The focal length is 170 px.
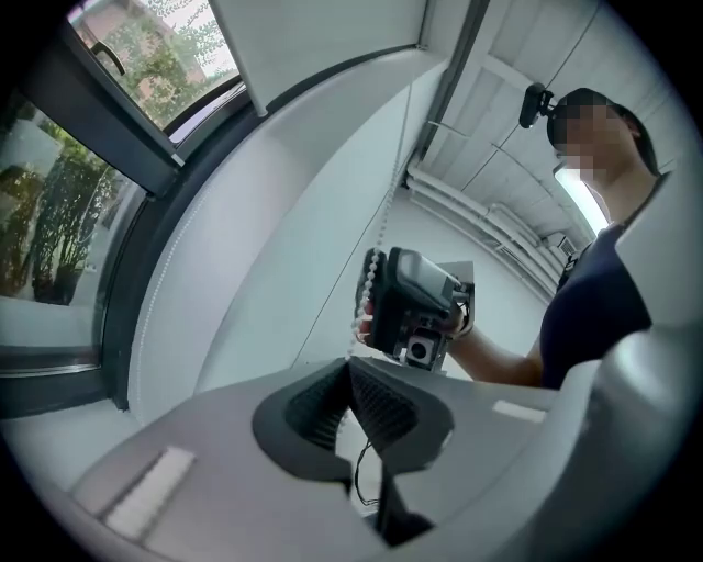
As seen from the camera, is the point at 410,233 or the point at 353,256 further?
the point at 410,233

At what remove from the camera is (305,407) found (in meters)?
0.064

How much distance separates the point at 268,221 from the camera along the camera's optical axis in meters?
0.226

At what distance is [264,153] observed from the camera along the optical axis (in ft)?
0.830

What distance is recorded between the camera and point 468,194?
1659 mm

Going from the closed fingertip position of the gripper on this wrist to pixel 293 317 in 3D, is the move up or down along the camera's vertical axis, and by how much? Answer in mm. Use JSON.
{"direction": "down", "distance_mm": 82}

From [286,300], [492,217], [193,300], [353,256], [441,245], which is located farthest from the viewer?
[441,245]

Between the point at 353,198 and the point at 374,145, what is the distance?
0.159m

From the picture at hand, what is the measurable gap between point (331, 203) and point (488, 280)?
236.9cm

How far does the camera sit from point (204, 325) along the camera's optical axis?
0.665 feet

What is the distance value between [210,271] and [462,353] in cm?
41.3

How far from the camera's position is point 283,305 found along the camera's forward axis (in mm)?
403

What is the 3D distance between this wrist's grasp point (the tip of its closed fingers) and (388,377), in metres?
0.037

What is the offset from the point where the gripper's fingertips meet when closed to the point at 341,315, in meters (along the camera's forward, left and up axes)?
(1.442, 0.070, -0.298)

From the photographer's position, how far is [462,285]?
6.45 inches

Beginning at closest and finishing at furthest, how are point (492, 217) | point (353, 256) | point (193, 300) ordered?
1. point (193, 300)
2. point (353, 256)
3. point (492, 217)

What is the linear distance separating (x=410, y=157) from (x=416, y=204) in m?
0.610

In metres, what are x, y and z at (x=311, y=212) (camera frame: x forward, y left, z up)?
(0.288, 0.066, 0.122)

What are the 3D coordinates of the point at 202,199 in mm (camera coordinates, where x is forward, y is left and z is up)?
(242, 281, 155)

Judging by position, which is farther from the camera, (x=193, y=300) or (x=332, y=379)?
(x=193, y=300)

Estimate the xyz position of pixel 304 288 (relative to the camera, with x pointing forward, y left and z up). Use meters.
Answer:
(0.500, 0.132, -0.029)

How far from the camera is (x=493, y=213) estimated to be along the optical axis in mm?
1343

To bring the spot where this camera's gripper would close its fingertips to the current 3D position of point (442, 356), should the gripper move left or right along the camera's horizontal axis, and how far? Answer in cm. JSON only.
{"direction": "right", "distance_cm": 10.0}

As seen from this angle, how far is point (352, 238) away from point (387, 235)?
3.808 feet

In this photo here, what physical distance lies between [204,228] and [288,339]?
0.535 meters

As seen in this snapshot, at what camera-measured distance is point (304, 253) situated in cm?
35.8
